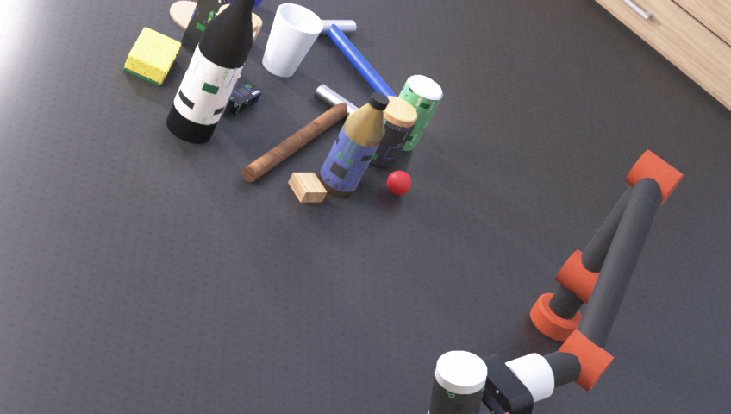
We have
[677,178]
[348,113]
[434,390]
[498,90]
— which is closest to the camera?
[434,390]

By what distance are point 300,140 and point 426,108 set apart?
0.236 m

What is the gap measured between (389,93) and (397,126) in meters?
0.219

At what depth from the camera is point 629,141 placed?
2974 mm

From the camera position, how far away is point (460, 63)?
2.931m

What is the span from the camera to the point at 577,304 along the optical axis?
2.323 m

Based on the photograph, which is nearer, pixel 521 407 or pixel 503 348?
pixel 521 407

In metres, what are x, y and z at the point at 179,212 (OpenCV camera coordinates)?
(-0.273, 0.008, 2.201)

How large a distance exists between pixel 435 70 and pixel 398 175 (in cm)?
46.9

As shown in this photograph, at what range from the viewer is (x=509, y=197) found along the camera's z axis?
8.600 feet

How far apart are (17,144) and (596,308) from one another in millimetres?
861

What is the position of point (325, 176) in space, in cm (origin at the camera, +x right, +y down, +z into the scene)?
(-6.4, -4.9, 238.9)

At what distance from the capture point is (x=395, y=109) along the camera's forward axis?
2.474m

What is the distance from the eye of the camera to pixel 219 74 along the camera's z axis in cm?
227.2

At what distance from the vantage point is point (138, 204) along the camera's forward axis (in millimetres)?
2174

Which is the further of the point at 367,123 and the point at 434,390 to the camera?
the point at 367,123

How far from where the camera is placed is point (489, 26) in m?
3.111

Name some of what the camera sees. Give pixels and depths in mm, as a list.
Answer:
- ball (398,183): 2451 mm
- block (307,187): 2348 mm
